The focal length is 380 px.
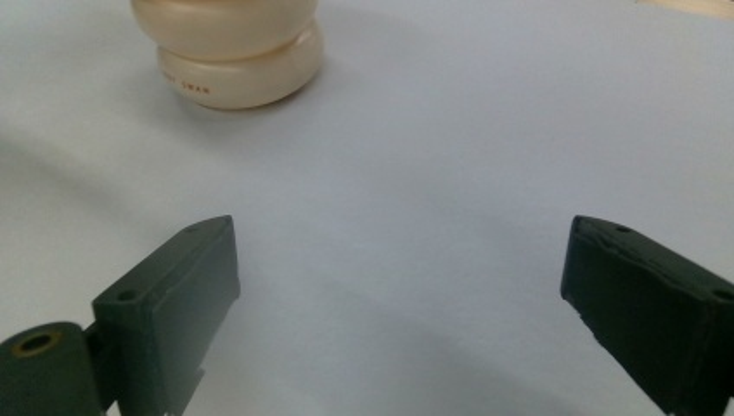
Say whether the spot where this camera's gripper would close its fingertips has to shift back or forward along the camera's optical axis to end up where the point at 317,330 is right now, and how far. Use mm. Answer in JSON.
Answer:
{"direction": "forward", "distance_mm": 32}

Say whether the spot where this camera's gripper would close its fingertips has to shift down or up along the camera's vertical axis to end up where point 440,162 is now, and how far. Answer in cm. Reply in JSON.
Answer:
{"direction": "up", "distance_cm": 3.0}

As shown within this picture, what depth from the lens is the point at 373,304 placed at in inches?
5.92

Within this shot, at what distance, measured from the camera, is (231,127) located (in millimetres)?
218

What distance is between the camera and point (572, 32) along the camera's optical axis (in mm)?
278

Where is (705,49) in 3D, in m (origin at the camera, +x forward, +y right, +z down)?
(0.259, 0.234, -0.109)

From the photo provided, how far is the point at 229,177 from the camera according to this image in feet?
0.637

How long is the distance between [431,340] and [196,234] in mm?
95

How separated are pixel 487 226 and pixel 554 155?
0.209 ft

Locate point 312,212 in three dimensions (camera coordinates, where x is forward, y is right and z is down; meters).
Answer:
(0.179, -0.026, 0.002)

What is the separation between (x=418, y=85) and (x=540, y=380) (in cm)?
17.8

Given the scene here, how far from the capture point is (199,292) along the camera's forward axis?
76 mm

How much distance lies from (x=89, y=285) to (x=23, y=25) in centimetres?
28.1

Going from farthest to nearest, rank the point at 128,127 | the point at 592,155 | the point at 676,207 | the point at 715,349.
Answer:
1. the point at 128,127
2. the point at 592,155
3. the point at 676,207
4. the point at 715,349

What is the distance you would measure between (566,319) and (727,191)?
11.6 centimetres

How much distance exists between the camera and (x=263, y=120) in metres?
0.222

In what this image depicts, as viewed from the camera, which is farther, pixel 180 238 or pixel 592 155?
pixel 592 155

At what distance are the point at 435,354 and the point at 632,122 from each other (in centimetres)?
18.1

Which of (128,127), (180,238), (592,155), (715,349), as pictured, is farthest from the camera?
(128,127)

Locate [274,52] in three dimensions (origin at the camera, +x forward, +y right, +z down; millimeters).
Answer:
(207, -51, -85)

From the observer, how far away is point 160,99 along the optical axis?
237 mm

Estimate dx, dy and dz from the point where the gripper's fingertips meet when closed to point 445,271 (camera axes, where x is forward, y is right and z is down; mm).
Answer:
(46, 25, 20)

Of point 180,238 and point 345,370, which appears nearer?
point 180,238

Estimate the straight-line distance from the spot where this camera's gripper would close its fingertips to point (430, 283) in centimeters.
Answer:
5.3

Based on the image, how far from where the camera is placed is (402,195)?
7.27 inches

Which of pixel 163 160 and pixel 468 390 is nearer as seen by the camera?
pixel 468 390

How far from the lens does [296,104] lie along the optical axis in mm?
230
